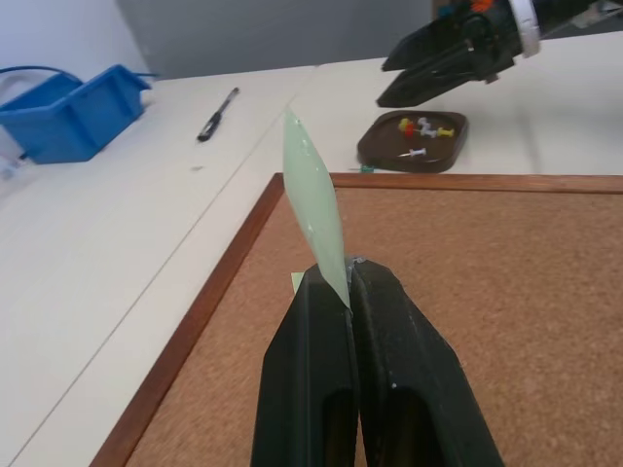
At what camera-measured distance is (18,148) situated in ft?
1.799

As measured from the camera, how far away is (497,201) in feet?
0.866

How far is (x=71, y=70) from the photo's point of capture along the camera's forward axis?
661mm

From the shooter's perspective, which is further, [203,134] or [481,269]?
[203,134]

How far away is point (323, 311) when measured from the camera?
6.9 cm

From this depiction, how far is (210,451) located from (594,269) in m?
0.220

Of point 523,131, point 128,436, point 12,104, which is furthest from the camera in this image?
point 12,104

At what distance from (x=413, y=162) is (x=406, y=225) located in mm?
81

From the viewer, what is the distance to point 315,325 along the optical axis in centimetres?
6.6

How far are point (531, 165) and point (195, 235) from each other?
28.0 centimetres

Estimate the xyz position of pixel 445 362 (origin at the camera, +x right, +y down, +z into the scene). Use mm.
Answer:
(22, 21, 62)

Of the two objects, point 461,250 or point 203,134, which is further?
point 203,134

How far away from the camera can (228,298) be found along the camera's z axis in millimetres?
252

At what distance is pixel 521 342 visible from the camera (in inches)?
7.30

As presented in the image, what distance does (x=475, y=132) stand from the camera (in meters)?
0.351

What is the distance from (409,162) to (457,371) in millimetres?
282

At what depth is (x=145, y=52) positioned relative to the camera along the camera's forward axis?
2.571 feet

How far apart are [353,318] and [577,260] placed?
0.655 feet

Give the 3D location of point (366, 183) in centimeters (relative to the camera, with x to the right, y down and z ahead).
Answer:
(4.4, -4.2, 30.8)

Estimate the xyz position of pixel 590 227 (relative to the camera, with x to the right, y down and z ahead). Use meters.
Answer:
(0.168, -0.005, 0.229)

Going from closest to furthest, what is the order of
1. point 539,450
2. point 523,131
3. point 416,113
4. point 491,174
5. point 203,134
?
point 539,450, point 491,174, point 523,131, point 416,113, point 203,134

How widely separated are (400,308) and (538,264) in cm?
18.6
